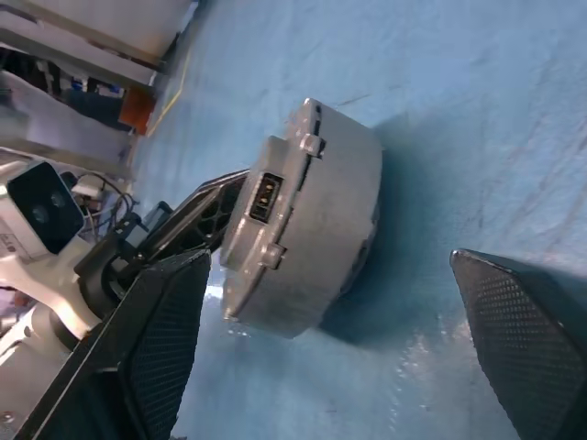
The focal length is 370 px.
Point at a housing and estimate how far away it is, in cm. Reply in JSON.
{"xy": [306, 215], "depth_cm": 10.8}
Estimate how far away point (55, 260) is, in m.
0.181
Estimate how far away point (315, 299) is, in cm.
11.9
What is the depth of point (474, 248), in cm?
10.8
